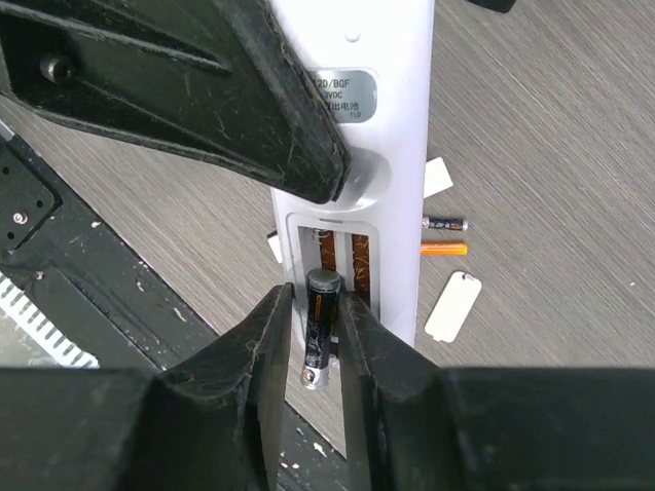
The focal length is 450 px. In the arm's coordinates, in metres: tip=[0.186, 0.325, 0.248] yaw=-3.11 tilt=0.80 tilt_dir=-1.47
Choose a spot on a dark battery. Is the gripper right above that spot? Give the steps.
Dark battery: pixel (320, 328)
Going straight down, the gripper lands at: (313, 298)
Offset right in the image ≈ 0.004 m
Offset up in the image ≈ -0.008 m
Image right, in the arm's axes = (cos(yaw), sin(yaw)) = (cos(-3.11), sin(-3.11)) = (-1.000, -0.032)
Image up, in the arm's axes = (-sin(yaw), cos(yaw)) = (0.032, -1.000)
Move = offset right × image right + offset up × image up = 0.004 × (-1.000, -0.032) + (-0.008) × (0.032, -1.000) = (-0.004, 0.008) m
Goal = tip + move = (0.186, 0.325) + (-0.004, 0.008) = (0.182, 0.333) m
Distance to move = √((-0.004)² + 0.008²) = 0.009 m
Lined up (within 0.02 m)? 0.009 < 0.02, so yes
